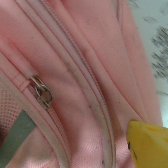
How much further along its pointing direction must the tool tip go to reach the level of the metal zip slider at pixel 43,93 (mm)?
5
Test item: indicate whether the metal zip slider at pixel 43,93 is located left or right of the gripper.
left
